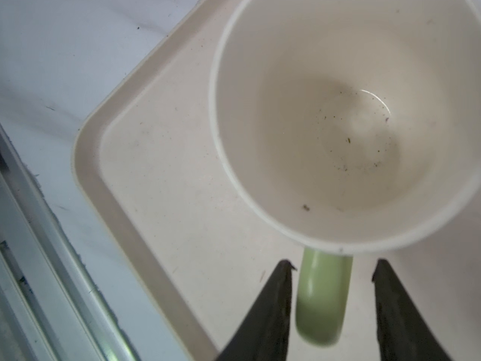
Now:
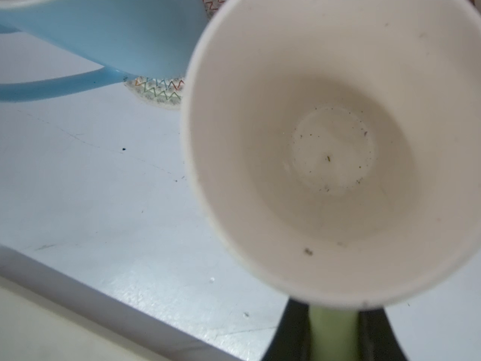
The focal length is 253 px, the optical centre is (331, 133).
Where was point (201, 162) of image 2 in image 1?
moved
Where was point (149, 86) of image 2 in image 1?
out of view
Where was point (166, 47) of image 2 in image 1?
out of view
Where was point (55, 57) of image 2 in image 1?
out of view
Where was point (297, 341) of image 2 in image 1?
on the gripper
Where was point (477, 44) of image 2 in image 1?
moved
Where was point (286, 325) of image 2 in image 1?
on the gripper
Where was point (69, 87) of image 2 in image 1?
out of view
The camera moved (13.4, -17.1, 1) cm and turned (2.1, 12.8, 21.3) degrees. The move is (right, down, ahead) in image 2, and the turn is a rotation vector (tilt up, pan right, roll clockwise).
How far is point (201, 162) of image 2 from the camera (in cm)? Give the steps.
In image 1: it moved, so can't triangulate
Depth by eye ≈ 6.0 cm
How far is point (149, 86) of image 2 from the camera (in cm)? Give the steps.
In image 1: out of view, so can't triangulate
Depth by eye ≈ 19.2 cm
